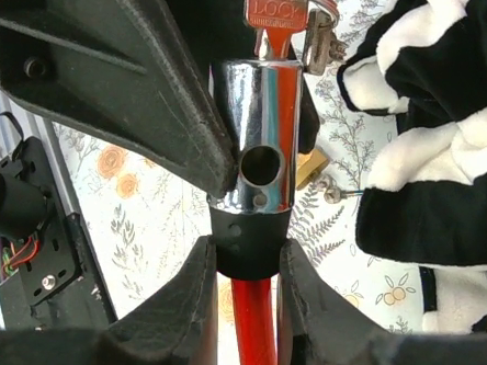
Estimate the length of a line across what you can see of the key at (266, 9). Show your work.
Physical span: about 1.7 cm
Edges: (244, 7), (307, 14)
Span in pixels = sqrt((307 - 244)^2 + (14 - 7)^2) = 63 px
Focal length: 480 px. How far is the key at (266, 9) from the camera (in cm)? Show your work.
Distance from the camera = focal length * physical span / span in pixels = 480 * 1.7 / 63 = 13.0 cm
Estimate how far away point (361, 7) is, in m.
0.443
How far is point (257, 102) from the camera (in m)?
0.122
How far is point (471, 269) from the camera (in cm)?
28.8
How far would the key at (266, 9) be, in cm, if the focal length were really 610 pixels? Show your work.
Distance from the camera = focal length * physical span / span in pixels = 610 * 1.7 / 63 = 16.5 cm
